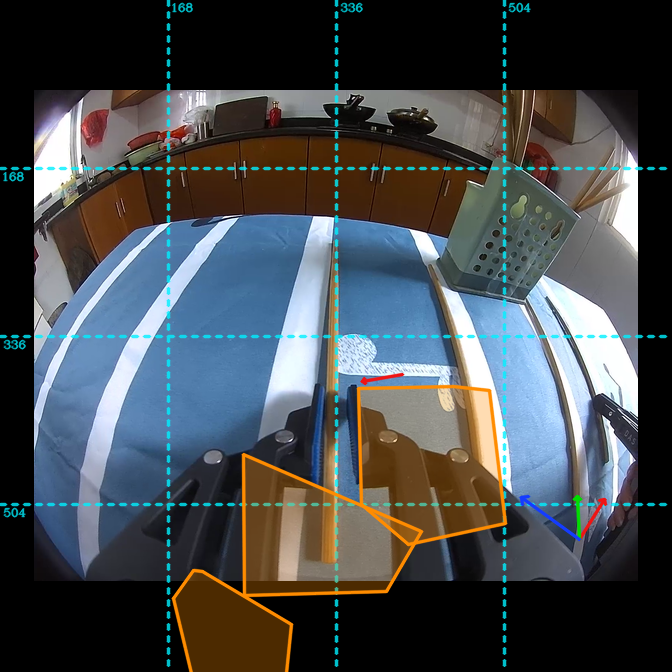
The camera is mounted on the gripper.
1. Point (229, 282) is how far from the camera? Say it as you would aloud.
seven inches
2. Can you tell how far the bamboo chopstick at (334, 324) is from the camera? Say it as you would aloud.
six inches
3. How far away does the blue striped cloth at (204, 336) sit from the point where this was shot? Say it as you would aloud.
six inches
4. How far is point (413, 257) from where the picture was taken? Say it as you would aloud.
nine inches
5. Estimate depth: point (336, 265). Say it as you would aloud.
eight inches
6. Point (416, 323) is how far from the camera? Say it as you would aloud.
seven inches
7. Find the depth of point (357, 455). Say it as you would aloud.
three inches
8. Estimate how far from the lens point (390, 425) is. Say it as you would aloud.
five inches
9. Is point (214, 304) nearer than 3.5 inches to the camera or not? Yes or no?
no
